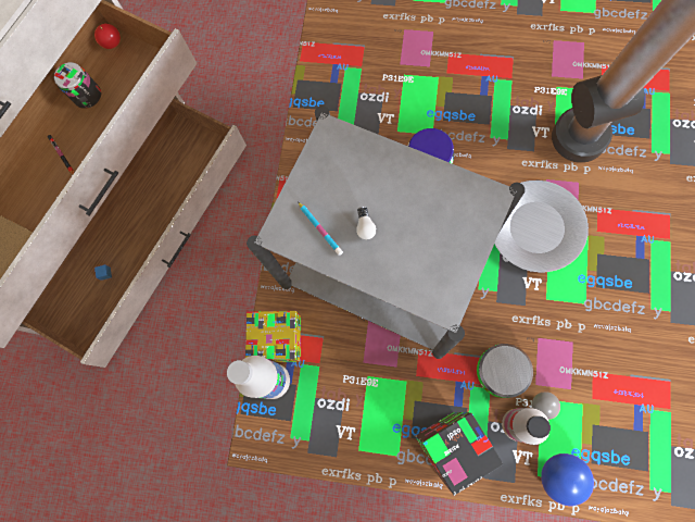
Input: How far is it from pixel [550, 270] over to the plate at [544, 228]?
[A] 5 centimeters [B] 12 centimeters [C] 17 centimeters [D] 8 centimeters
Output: [D]
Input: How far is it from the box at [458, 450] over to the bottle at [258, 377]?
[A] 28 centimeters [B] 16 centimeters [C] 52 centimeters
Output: [A]
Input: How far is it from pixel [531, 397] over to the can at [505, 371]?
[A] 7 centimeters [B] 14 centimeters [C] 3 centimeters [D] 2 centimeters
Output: [A]
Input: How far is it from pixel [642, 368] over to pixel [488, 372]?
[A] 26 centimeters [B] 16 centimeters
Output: [A]
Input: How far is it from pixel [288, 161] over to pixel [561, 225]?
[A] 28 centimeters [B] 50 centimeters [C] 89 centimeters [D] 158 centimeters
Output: [B]
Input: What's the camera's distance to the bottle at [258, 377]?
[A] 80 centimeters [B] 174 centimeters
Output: [A]
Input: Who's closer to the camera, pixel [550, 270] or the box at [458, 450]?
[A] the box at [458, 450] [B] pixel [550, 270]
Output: [A]
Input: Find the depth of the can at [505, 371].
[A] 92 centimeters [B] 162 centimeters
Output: [A]
